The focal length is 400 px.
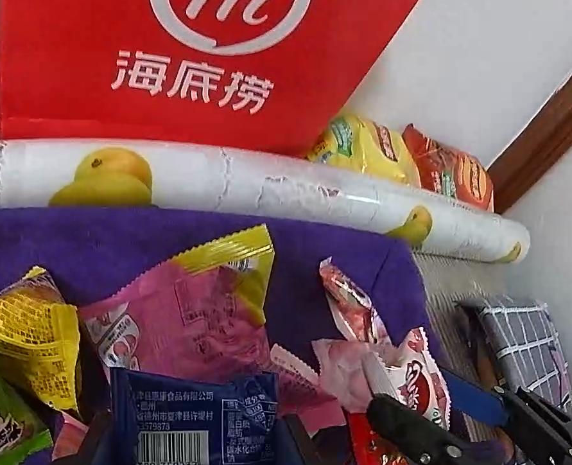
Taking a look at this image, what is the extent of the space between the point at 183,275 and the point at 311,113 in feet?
0.53

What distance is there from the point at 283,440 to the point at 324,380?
0.404ft

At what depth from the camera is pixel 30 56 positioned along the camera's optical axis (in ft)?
0.54

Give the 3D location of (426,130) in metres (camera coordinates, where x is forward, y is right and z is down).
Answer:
(0.514, 0.198, -0.148)

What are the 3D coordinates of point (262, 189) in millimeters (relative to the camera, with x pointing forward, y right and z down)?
(239, -13, -26)

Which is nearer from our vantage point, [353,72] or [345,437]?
[345,437]

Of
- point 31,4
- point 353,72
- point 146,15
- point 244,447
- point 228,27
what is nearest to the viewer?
point 244,447

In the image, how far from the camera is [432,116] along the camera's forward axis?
0.50m

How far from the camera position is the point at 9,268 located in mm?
168

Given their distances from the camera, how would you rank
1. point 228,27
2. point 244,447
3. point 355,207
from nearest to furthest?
1. point 244,447
2. point 228,27
3. point 355,207

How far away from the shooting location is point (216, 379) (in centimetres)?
14.0

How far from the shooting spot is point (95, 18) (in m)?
0.17

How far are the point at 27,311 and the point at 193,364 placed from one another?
67 mm

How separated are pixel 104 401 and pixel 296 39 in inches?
8.87

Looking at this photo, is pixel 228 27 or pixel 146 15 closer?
pixel 146 15

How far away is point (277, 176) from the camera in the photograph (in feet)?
0.80

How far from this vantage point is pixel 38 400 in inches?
5.36

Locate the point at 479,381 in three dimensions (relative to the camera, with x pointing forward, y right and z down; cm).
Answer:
(33.7, 19.8, 13.0)

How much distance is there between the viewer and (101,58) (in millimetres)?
185

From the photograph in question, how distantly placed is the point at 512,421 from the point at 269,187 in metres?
0.20

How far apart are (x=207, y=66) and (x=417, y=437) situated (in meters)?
0.22

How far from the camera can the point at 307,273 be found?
0.899 feet

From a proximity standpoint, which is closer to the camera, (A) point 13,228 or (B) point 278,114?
(A) point 13,228
